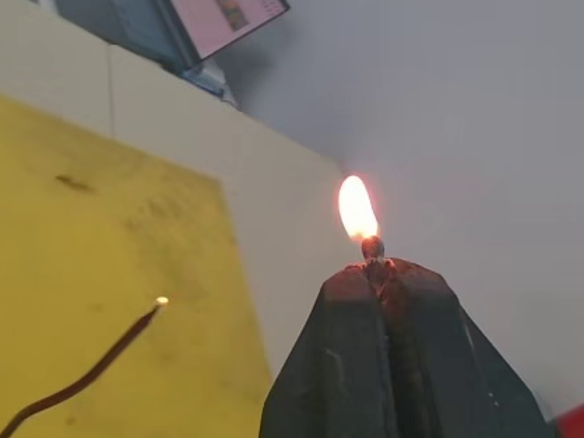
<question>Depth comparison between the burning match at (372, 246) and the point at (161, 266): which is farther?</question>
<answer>point at (161, 266)</answer>
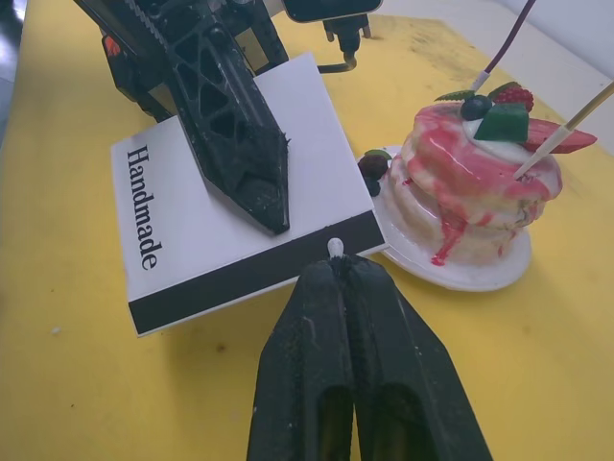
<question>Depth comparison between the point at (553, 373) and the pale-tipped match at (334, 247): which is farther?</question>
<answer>point at (553, 373)</answer>
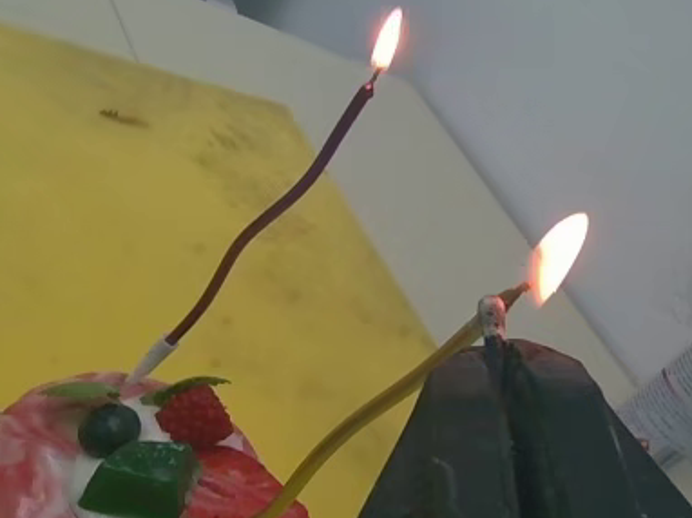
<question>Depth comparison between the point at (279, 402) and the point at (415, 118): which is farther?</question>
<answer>point at (415, 118)</answer>
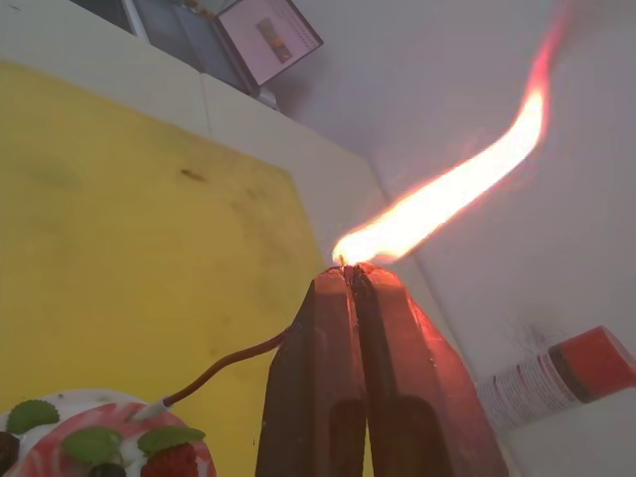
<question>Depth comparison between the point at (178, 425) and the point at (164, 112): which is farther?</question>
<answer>point at (164, 112)</answer>
